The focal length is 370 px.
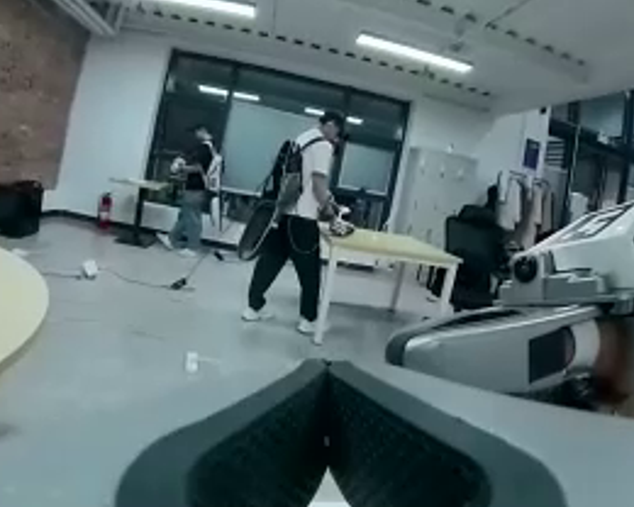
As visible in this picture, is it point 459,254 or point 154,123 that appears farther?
point 154,123

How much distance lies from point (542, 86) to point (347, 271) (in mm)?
3381

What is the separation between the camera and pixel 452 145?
4951 mm

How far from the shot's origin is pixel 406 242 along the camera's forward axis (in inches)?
118.54

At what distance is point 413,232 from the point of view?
468.5 centimetres

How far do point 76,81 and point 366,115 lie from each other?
3.94 meters

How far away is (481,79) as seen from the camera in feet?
13.38

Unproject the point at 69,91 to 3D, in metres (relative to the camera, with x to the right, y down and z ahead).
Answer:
(-3.083, -1.895, 3.719)

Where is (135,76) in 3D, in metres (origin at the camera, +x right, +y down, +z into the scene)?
(-2.338, -2.182, 4.017)

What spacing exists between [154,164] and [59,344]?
129.56 inches

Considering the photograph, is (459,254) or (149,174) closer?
(459,254)

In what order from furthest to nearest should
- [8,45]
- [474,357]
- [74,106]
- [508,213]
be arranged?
[508,213] → [74,106] → [8,45] → [474,357]

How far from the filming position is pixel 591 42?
245.5 cm

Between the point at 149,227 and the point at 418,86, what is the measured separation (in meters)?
4.06

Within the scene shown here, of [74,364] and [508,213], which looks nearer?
[74,364]

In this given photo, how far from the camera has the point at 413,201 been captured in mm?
4591

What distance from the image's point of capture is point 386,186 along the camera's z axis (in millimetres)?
5144

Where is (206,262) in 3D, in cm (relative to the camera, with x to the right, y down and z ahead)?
(-120.8, 11.1, 394.5)

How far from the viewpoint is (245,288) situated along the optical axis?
3.42 m

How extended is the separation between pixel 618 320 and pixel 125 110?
5041mm

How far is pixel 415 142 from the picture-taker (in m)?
4.86

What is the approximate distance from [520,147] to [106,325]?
228.14 inches

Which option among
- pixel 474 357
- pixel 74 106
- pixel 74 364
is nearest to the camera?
pixel 474 357
